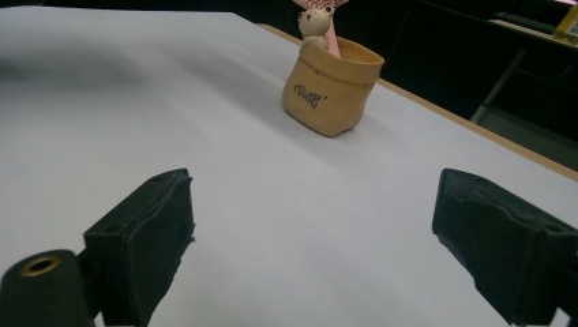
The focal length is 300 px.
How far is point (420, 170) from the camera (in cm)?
28.3
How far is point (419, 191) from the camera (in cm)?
25.5
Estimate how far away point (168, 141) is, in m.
0.236
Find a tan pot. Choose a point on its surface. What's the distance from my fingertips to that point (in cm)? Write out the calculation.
Where the fingertips would meet: pixel (311, 180), depth ≈ 11.2 cm
Tan pot: pixel (330, 85), depth ≈ 26.4 cm
Ahead = object depth - fingertip depth = 26.4 - 11.2 = 15.2 cm
Right of the fingertips ≈ 2.9 cm
Down from the fingertips ≈ -7.6 cm
Distance = √(ahead² + right² + down²) = √(15.2² + 2.9² + (-7.6)²) = 17.2 cm
